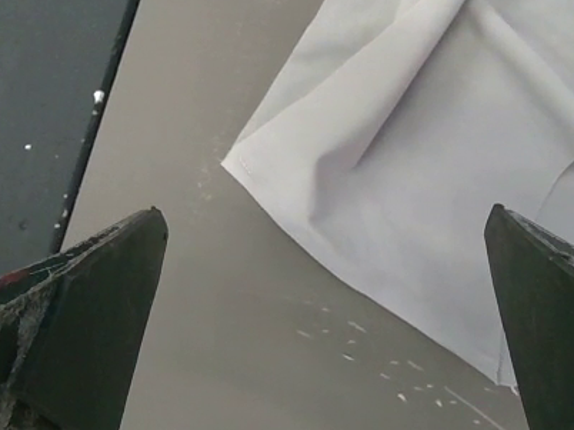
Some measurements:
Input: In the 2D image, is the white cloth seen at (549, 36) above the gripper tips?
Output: Yes.
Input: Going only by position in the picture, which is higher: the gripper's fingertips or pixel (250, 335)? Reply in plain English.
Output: In the picture, the gripper's fingertips appear higher than pixel (250, 335).
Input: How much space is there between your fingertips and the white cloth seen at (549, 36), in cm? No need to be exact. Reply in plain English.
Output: Distance from the fingertips to the white cloth: 10cm.
